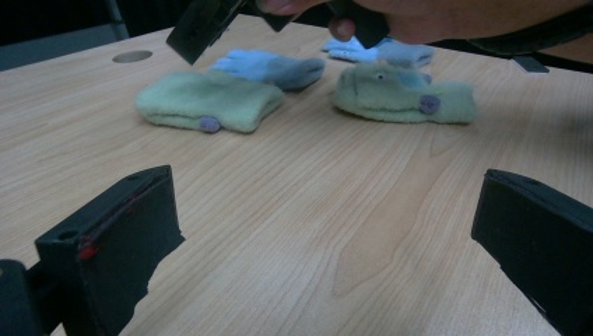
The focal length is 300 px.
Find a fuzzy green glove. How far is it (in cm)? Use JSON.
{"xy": [388, 94], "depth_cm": 24.3}
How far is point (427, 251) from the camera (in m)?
0.153
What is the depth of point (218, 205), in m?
0.180
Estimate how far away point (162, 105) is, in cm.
24.2
